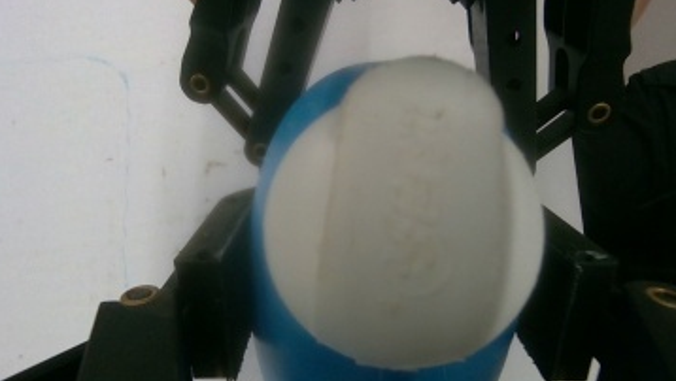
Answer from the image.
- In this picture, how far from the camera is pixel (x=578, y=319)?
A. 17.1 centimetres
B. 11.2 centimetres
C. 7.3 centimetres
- C
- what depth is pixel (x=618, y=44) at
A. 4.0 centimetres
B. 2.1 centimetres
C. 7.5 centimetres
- C
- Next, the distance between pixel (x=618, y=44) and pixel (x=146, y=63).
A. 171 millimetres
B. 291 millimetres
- B
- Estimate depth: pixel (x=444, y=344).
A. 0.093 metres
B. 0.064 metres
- B
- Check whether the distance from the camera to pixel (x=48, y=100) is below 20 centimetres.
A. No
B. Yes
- A
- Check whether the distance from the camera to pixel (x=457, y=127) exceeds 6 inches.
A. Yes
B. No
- B
